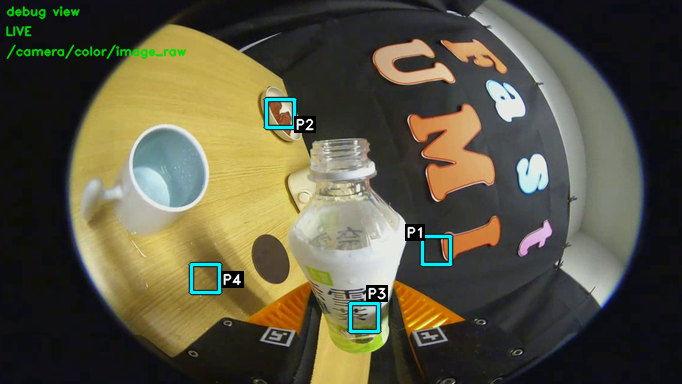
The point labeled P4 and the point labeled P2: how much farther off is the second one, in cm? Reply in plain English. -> Approximately 41.0 cm.
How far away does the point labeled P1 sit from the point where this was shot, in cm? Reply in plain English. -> Approximately 68.2 cm.
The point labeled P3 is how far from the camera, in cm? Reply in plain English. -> Estimated at 10.0 cm.
